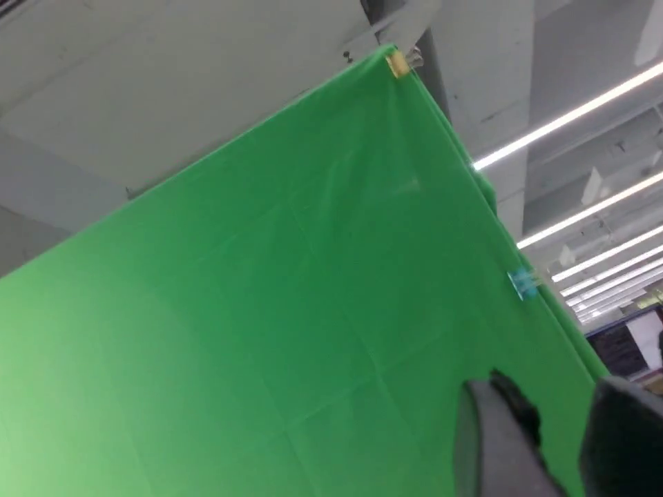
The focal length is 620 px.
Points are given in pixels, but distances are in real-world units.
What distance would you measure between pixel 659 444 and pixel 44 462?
38.5 centimetres

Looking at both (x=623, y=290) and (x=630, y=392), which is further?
(x=623, y=290)

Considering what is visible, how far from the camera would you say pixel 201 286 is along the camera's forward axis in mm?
373

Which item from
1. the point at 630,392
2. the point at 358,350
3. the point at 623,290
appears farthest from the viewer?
the point at 623,290

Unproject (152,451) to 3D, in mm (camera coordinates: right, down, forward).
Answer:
(-105, 119, 363)

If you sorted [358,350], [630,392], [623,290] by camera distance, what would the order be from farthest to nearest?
1. [623,290]
2. [358,350]
3. [630,392]

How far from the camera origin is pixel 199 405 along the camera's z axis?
360 millimetres

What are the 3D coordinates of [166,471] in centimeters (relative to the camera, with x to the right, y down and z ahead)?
(-9.5, 12.9, 35.8)

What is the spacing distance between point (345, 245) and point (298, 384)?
0.082 metres

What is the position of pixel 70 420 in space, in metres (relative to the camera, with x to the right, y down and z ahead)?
(-0.162, 0.107, 0.384)

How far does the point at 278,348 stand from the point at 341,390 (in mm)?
43

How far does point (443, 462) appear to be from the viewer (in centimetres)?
31.4

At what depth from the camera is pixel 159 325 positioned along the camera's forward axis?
1.238 ft

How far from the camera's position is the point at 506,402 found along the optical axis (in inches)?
4.03

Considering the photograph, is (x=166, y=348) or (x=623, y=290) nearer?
(x=166, y=348)

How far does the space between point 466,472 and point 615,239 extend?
4.495 metres

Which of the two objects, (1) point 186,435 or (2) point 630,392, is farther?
(1) point 186,435

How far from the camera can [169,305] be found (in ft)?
1.239

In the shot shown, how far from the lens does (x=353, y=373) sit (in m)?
0.336

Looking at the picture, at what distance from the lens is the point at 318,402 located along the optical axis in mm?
339

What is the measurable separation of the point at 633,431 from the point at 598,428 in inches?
0.48

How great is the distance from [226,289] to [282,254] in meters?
0.040

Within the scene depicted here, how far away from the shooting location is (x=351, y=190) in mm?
355
